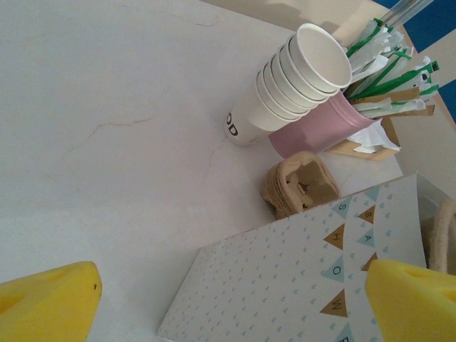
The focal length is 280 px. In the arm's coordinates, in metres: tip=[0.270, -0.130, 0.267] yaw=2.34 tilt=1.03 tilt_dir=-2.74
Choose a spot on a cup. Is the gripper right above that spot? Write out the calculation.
Cup: at (320, 60)
Where the gripper would land: (108, 303)
Offset right in the image ≈ 0.159 m
Offset up in the image ≈ 0.254 m
Image right, in the arm's axes = (cos(yaw), sin(yaw)) = (cos(2.34), sin(2.34)) = (-0.696, 0.718)
Image up, in the arm's axes = (-sin(yaw), cos(yaw)) = (-0.718, -0.696)
Move = offset right × image right + offset up × image up = 0.159 × (-0.696, 0.718) + 0.254 × (-0.718, -0.696) = (-0.293, -0.063) m
Target = tip + move = (0.270, -0.130) + (-0.293, -0.063) = (-0.023, -0.193) m
Length of the move = √((-0.293)² + (-0.063)²) = 0.300 m
Lined up (within 0.02 m)? 0.300 ≥ 0.02, so no
